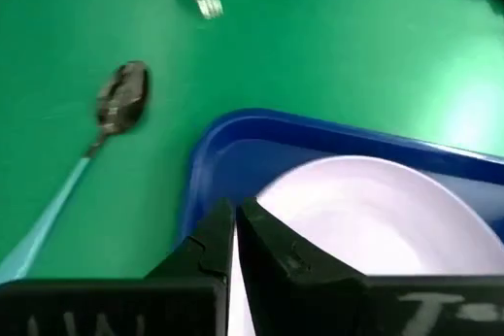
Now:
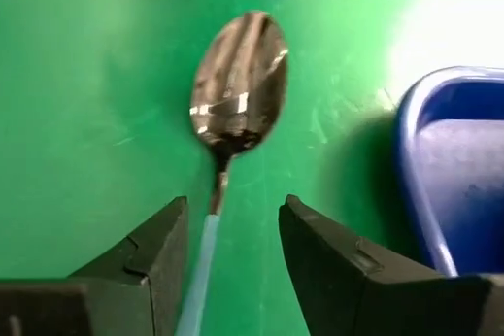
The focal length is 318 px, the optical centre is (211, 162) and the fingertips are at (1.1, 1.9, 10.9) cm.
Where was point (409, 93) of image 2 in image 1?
[218, 120]
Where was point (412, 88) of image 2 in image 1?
[221, 117]
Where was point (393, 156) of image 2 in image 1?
[191, 157]
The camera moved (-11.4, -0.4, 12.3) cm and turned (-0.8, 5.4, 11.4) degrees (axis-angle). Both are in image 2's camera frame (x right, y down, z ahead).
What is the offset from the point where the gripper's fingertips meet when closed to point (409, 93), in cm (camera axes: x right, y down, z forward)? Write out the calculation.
Match in image 1: (218, 120)
Lens distortion: small
With the camera's turn undone = (218, 120) rotated by (0.8, -5.4, -11.4) degrees = (179, 118)
Disparity in x = 179 - 409 = -230 px
Pixels from centre = 179 - 211 = -32 px
Depth = (focal length * move right - pixels from centre * move ahead) / disparity = (318 * (-11.4) - (-32) * 12.3) / (-230) = (-3625.2 - (-393.6)) / (-230) = -3231.6 / (-230) = 14.1 cm
Right of the camera = (x - centre x) * depth / focal length = (409 - 211) * 14.1 / 318 = 8.8 cm
Down from the camera = (y - centre y) * depth / focal length = (93 - 162) * 14.1 / 318 = -3.1 cm
Offset = (right, down, depth) - fingertips = (8.8, -3.1, 14.1) - (1.1, 1.9, 10.9) = (7.7, -5.0, 3.2) cm
Would closing now pinch that exact spot? no
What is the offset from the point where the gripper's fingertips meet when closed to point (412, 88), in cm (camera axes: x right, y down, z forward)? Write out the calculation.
Match in image 1: (221, 117)
Lens distortion: small
With the camera's turn undone = (221, 117) rotated by (0.8, -5.4, -11.4) degrees = (182, 114)
Disparity in x = 182 - 412 = -230 px
Pixels from centre = 182 - 211 = -29 px
Depth = (focal length * move right - pixels from centre * move ahead) / disparity = (318 * (-11.4) - (-29) * 12.3) / (-230) = (-3625.2 - (-356.7)) / (-230) = -3268.5 / (-230) = 14.2 cm
Right of the camera = (x - centre x) * depth / focal length = (412 - 211) * 14.2 / 318 = 9.0 cm
Down from the camera = (y - centre y) * depth / focal length = (88 - 162) * 14.2 / 318 = -3.3 cm
Offset = (right, down, depth) - fingertips = (9.0, -3.3, 14.2) - (1.1, 1.9, 10.9) = (7.9, -5.2, 3.3) cm
Would closing now pinch that exact spot? no
